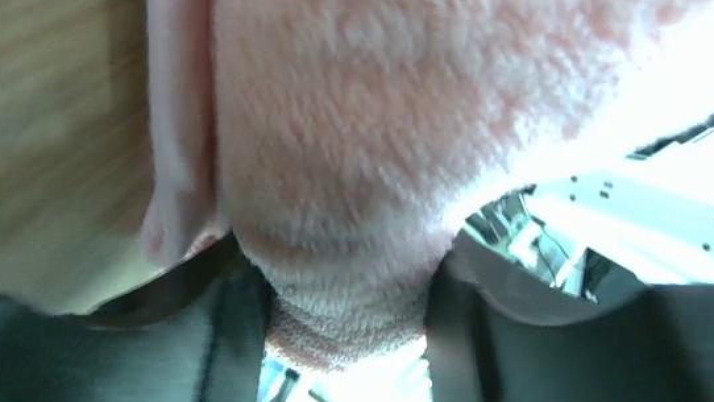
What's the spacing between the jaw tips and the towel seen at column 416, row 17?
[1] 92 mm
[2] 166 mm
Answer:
1
